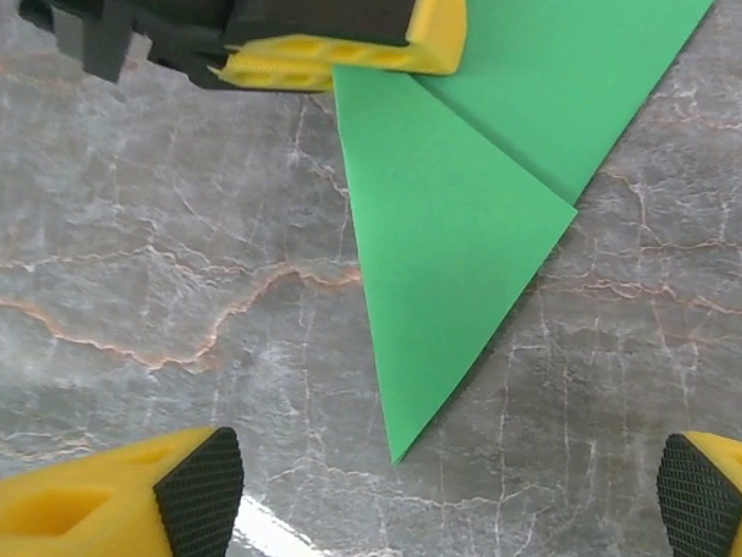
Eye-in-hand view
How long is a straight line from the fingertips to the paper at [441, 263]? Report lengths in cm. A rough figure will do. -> 8
